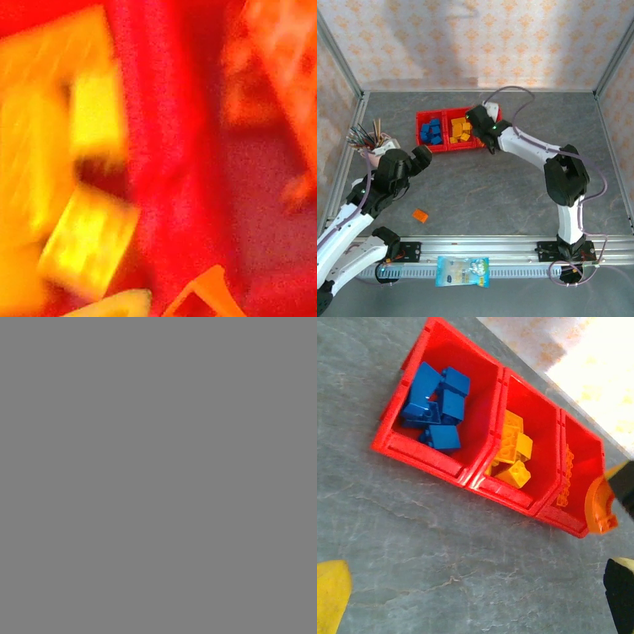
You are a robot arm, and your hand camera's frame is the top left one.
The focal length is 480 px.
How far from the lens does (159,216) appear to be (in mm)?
152

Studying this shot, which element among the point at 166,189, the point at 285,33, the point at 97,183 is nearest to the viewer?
the point at 166,189

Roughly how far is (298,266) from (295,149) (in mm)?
54

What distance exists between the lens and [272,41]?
19.1 cm

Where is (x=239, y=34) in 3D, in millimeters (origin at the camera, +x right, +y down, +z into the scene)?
(37, -56, 214)

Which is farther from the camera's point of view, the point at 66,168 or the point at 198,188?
the point at 66,168

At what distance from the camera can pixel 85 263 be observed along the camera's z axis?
0.641 ft

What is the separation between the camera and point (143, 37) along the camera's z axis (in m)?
0.172

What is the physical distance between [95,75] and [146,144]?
79 mm

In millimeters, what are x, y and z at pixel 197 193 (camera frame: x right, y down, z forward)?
(13, 11, 153)

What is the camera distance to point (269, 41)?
0.627 feet

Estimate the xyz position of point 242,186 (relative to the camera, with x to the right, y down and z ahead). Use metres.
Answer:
(0.040, 0.013, 0.224)

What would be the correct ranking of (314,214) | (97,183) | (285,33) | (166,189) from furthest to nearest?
(97,183) > (314,214) > (285,33) > (166,189)

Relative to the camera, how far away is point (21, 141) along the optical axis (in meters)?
0.223

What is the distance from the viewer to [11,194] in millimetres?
221

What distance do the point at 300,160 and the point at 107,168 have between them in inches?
3.60

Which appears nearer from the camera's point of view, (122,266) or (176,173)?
(176,173)

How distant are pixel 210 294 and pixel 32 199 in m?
0.135

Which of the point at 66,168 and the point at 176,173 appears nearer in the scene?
the point at 176,173

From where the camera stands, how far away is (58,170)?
8.41 inches

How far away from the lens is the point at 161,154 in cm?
15.7

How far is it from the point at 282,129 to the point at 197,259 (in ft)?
0.322

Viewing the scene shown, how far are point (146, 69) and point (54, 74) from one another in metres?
0.088
